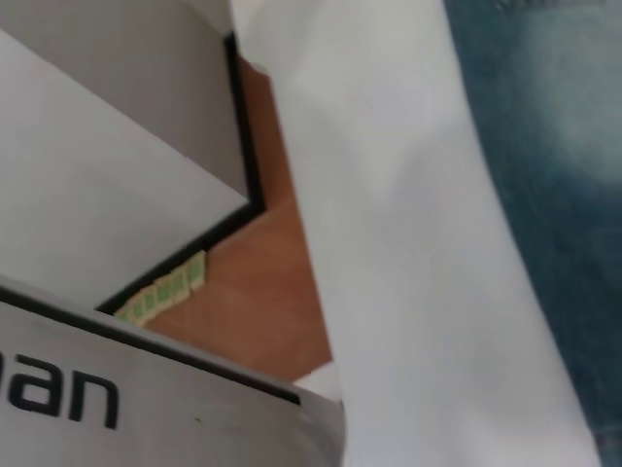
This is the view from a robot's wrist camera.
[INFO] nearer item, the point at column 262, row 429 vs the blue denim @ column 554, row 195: blue denim @ column 554, row 195
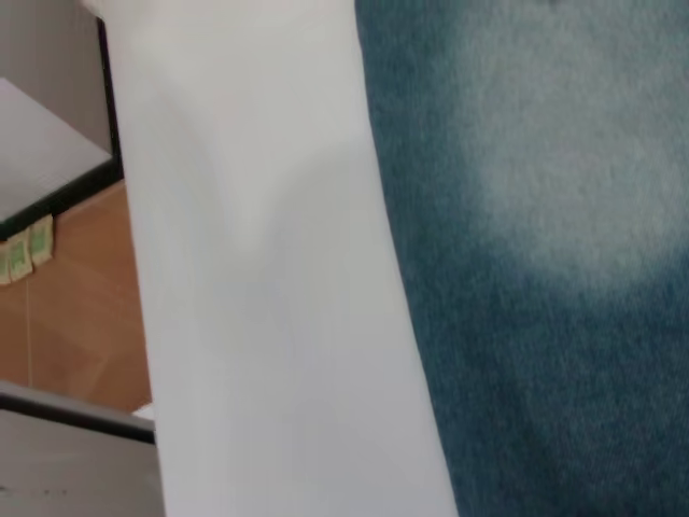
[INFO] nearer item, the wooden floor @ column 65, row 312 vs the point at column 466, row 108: point at column 466, row 108
